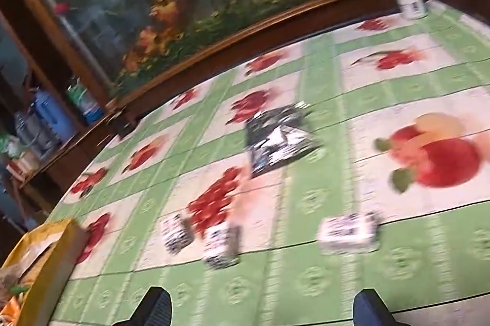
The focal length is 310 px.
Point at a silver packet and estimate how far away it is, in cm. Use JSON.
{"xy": [277, 136], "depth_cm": 26.6}
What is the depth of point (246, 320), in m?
0.177
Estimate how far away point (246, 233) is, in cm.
23.3
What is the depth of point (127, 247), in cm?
30.5
